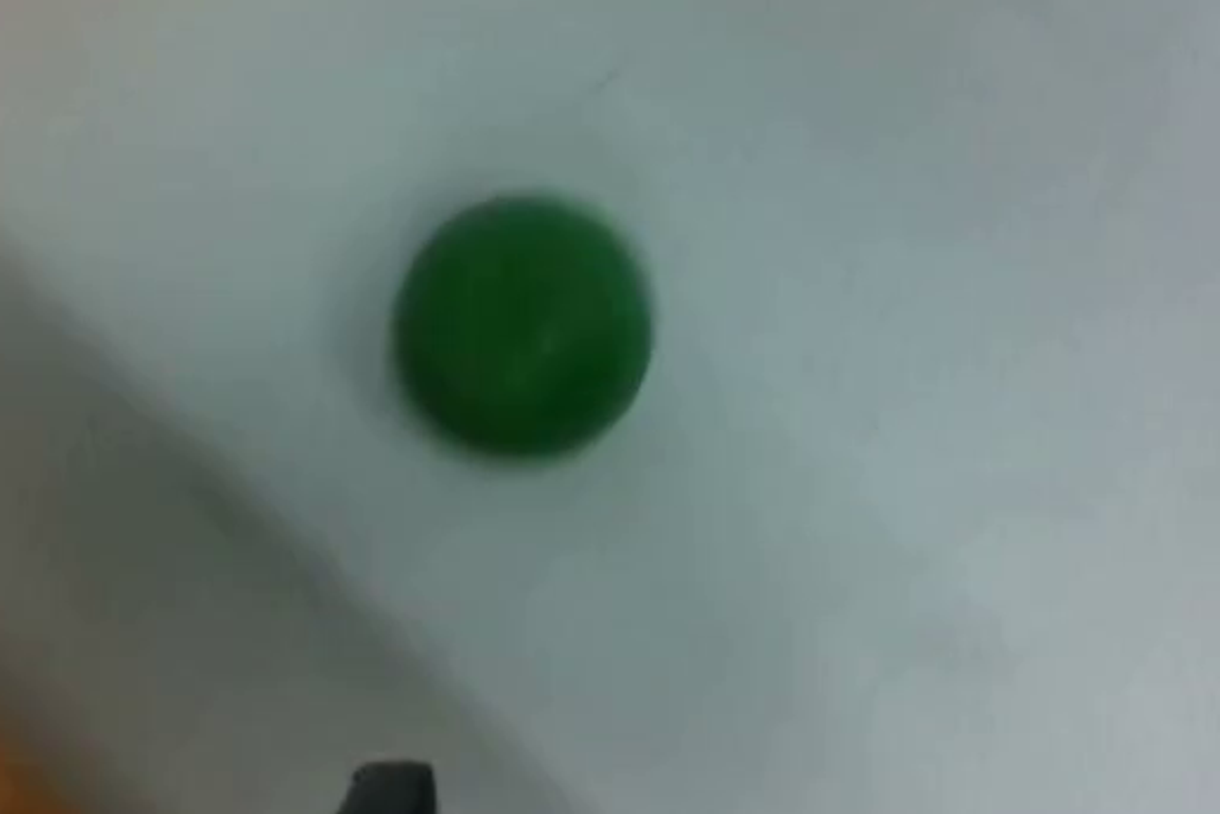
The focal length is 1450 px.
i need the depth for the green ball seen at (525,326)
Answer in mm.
Estimated at 241 mm.
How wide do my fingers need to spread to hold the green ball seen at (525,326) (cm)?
Roughly 4.4 cm.
